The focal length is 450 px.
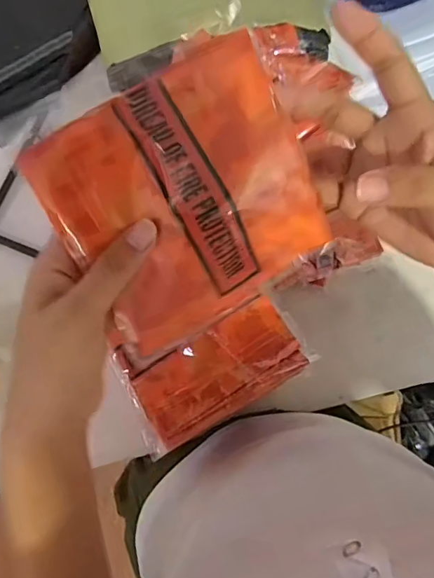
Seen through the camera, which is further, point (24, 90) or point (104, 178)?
point (24, 90)

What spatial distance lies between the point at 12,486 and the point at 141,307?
0.111 meters

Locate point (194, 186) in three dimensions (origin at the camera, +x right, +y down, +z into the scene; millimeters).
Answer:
(-12, -50, 218)

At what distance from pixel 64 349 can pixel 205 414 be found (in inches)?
6.10

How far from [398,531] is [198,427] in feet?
0.467

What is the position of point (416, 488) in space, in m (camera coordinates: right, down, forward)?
(0.114, 0.116, 0.284)

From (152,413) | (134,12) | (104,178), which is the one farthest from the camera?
(134,12)

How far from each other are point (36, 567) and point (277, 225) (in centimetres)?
23.2

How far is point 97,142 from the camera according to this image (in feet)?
0.655

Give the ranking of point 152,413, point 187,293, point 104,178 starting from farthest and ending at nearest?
point 152,413 > point 187,293 > point 104,178

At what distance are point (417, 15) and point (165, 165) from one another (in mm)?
1149

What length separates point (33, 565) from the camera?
246 mm

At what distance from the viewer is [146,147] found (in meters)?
0.209

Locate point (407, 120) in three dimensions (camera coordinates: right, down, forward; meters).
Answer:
(0.096, -0.087, 0.244)

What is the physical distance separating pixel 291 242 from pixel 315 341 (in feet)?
0.914

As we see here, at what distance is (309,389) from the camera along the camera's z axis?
0.501 m

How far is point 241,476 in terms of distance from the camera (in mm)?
336

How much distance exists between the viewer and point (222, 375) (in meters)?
0.334

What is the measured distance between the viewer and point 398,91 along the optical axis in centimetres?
24.3

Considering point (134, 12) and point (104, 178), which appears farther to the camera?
point (134, 12)

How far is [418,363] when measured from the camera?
49.1 cm

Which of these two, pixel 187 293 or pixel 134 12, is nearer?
pixel 187 293

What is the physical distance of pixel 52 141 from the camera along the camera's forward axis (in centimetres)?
19.4
